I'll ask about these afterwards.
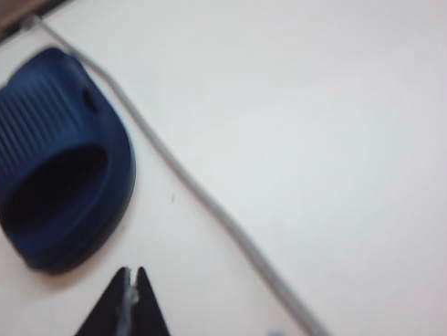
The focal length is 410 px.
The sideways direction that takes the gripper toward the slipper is left.
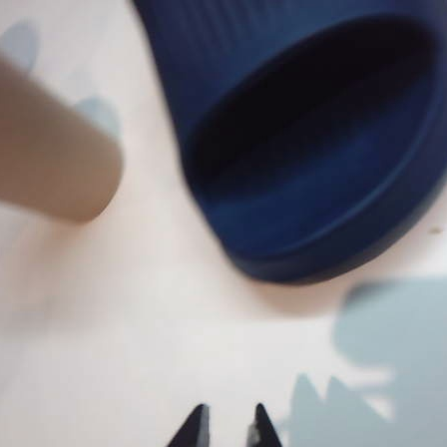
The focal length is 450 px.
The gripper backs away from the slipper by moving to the left.
